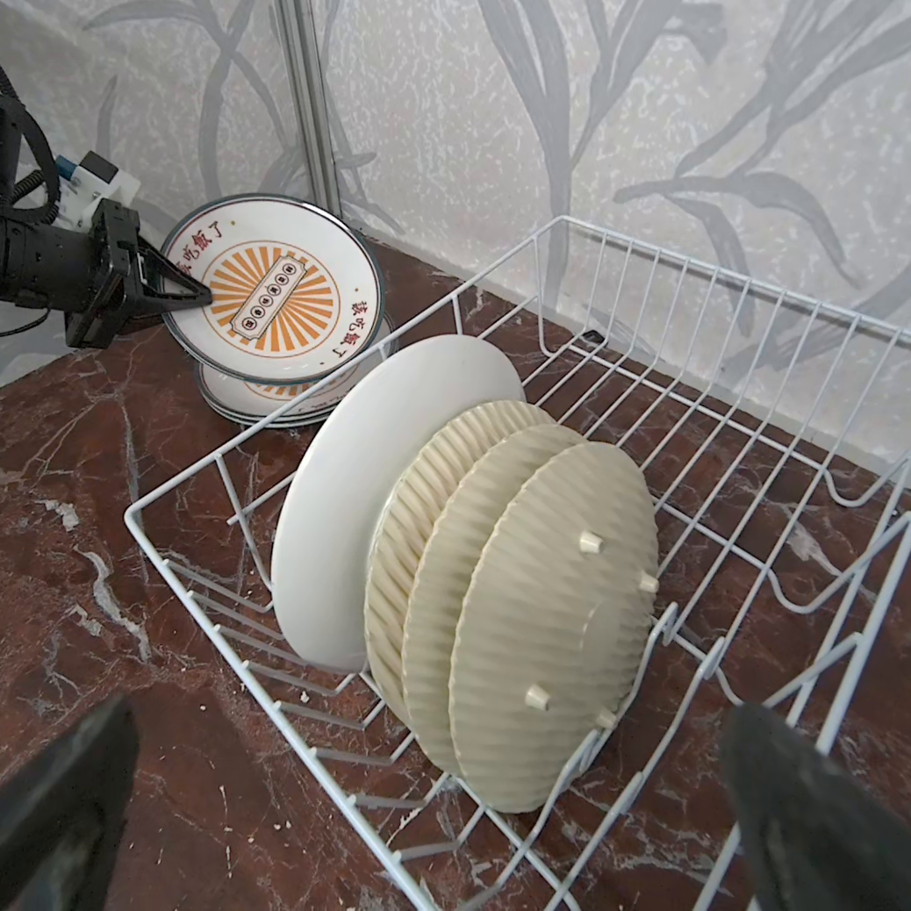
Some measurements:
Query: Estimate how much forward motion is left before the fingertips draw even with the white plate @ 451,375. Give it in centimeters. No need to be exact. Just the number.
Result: 23
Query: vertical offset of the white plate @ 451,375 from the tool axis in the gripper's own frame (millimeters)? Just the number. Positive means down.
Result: 50
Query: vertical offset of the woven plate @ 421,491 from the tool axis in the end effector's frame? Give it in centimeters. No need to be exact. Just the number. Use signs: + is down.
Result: 8
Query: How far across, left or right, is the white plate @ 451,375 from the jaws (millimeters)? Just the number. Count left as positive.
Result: -13
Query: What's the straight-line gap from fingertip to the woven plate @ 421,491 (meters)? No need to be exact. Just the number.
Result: 0.19
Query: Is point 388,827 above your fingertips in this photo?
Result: no
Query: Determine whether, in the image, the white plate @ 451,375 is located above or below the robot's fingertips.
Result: above
